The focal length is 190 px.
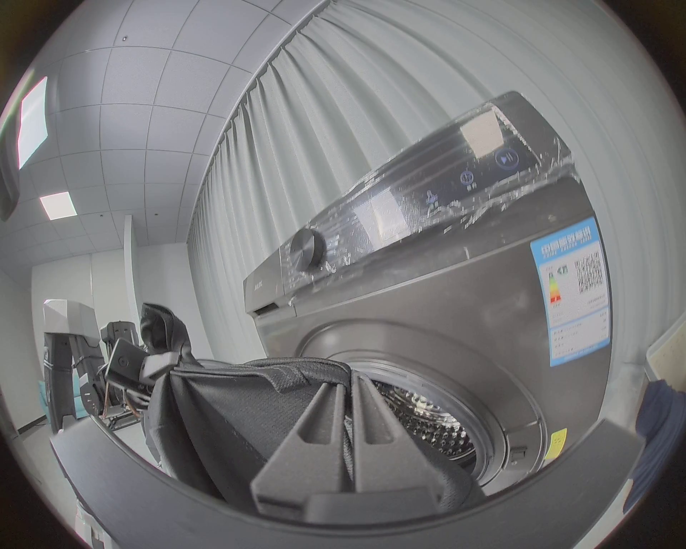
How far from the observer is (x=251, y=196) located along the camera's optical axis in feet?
4.142

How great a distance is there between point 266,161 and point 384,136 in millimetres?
895

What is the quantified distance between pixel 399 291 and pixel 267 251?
1.176 m

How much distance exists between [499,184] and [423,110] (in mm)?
715

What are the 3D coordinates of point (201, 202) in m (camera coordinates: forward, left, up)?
(2.329, 2.178, 1.095)

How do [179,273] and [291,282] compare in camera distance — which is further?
[179,273]

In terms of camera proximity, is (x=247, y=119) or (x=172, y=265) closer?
(x=247, y=119)

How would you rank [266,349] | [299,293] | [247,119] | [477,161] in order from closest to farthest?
[477,161], [299,293], [266,349], [247,119]

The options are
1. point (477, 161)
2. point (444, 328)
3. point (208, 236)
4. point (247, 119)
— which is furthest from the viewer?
point (208, 236)

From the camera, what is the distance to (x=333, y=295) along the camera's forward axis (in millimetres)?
238

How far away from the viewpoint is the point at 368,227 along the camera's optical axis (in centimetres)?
19.1

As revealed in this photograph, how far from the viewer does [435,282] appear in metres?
0.158

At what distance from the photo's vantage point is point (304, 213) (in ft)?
3.166

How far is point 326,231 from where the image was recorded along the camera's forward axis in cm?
23.4

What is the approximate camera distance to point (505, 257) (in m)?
0.118

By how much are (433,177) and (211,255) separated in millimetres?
2643

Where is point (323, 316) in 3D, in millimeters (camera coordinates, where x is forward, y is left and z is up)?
(259, 28, -60)

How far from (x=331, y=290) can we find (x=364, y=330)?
0.216 ft

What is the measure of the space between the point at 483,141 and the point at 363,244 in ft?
0.487

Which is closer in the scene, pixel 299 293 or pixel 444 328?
pixel 444 328

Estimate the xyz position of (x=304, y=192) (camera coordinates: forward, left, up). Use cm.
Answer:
(94.6, 20.9, 44.0)

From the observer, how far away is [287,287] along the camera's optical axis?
29.4cm

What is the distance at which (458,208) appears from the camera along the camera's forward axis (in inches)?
5.08
